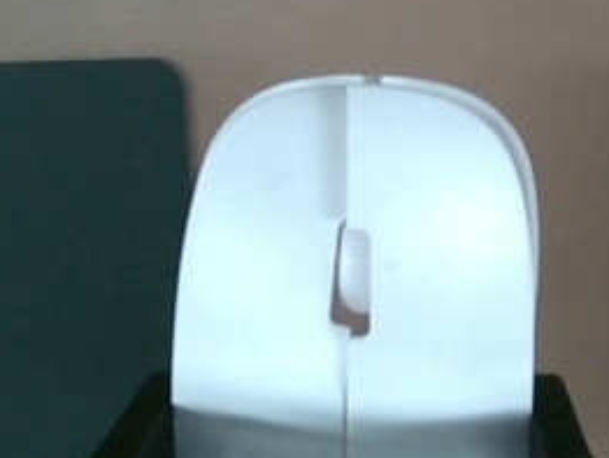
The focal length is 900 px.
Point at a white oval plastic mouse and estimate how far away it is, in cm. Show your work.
Pixel: (352, 366)
Edge pixels: (173, 365), (533, 365)
Apparent size = 533 - 173 = 360 px
True size ≈ 5.4 cm
Depth = focal length * true size / apparent size = 900 * 5.4 / 360 = 13.5 cm
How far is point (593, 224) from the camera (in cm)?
27.5
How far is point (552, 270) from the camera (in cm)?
27.9
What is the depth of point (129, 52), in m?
0.28
